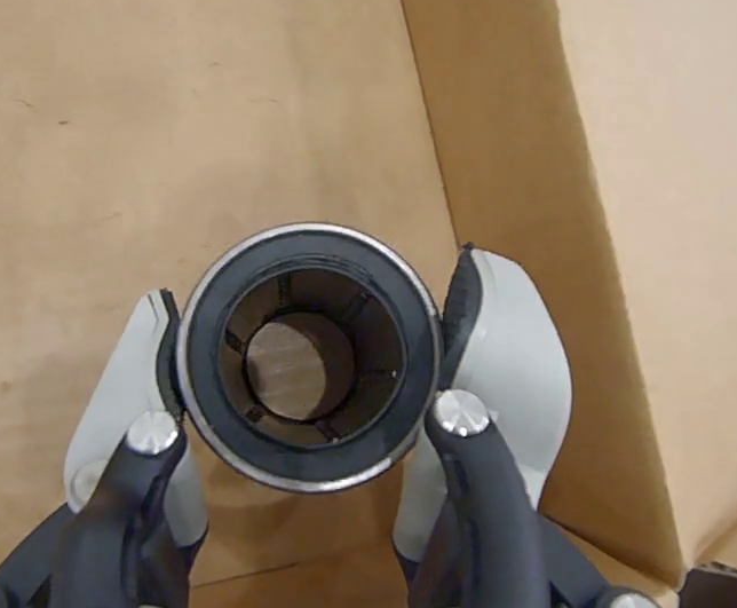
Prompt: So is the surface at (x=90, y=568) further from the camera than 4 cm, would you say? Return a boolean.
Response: true

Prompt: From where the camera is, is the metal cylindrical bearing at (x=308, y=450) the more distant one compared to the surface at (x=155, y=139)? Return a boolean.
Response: false

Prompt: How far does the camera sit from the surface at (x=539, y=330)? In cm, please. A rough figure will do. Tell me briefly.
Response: From where the picture was taken, the surface at (x=539, y=330) is about 10 cm away.

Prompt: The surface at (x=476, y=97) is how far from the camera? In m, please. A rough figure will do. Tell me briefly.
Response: The camera sees the surface at (x=476, y=97) at a depth of 0.16 m.

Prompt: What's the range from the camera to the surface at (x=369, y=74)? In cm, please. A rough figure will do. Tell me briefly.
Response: The surface at (x=369, y=74) appears at a camera distance of 19 cm.

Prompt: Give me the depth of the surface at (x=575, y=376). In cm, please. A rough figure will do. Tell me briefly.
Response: From the viewpoint of this photo, the surface at (x=575, y=376) is 14 cm away.

